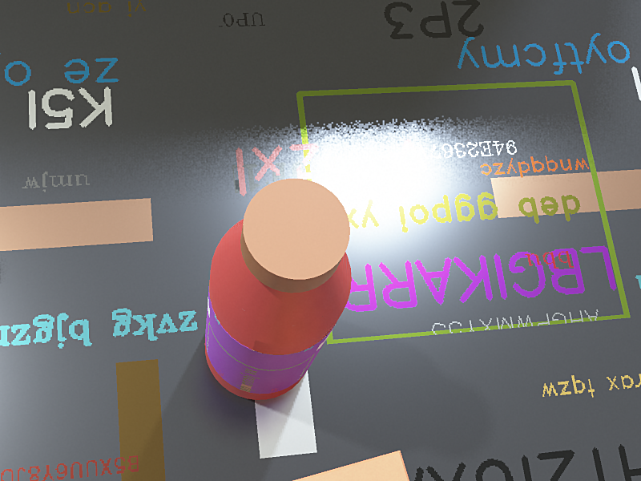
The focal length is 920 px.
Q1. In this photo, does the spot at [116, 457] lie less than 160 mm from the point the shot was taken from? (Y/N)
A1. N

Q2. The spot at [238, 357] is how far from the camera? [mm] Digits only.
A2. 320

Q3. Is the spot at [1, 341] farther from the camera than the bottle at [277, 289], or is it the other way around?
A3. spot at [1, 341]

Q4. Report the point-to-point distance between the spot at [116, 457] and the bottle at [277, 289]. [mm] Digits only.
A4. 147

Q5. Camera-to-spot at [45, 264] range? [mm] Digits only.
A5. 390

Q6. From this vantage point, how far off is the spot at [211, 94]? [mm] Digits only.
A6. 427

